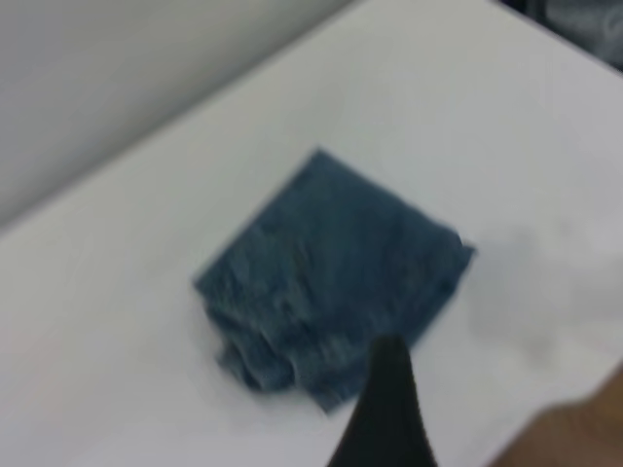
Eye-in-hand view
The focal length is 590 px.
Judge whether the spot at (510, 162) lies more than 110 centimeters away from the camera.
Answer:
Nope.
Distance of the spot at (235, 58) from the lens? I need it in cm.
Answer:
Approximately 77.2 centimeters.
How long would a straight line from the spot at (311, 94) to the spot at (235, 58) be? I need it in cm.
Answer:
Approximately 11.5 centimeters.
The spot at (501, 45) or the spot at (320, 336): which one is farther away from the camera?
Answer:
The spot at (501, 45).
What distance separates the spot at (153, 321) from the camera? I need it in cm.
Answer:
Approximately 60.0 centimeters.
Tell me how far into the scene the spot at (311, 94) sits, measured from the camera. I need it in cm.
Answer:
Approximately 74.5 centimeters.
